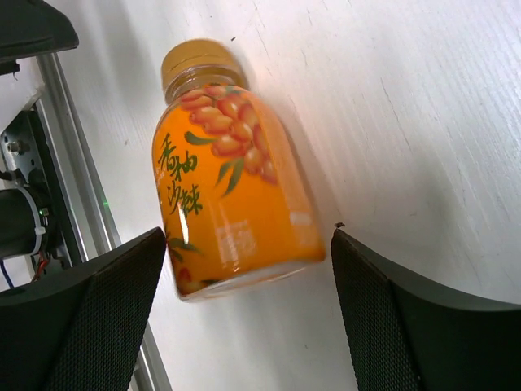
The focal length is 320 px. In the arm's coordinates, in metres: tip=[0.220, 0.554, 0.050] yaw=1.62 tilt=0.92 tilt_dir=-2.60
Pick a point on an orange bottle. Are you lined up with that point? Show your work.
Orange bottle: at (241, 224)
Spot straight below the gripper: (247, 235)
Error right in the picture ≈ 0.017 m
Error up in the picture ≈ 0.011 m
Picture right, in the arm's axes = (cos(yaw), sin(yaw)) = (cos(1.62), sin(1.62)) = (-0.049, 0.999)
Picture up, in the arm's axes = (-sin(yaw), cos(yaw)) = (-0.999, -0.049)
Move = error right × picture right + error up × picture up = 0.017 × (-0.049, 0.999) + 0.011 × (-0.999, -0.049) = (-0.012, 0.016) m
Goal = tip + move = (0.220, 0.554) + (-0.012, 0.016) = (0.208, 0.570) m
Length of the move = √((-0.012)² + 0.016²) = 0.02000 m
Lined up (within 0.02 m)? 0.02000 ≥ 0.02, so no
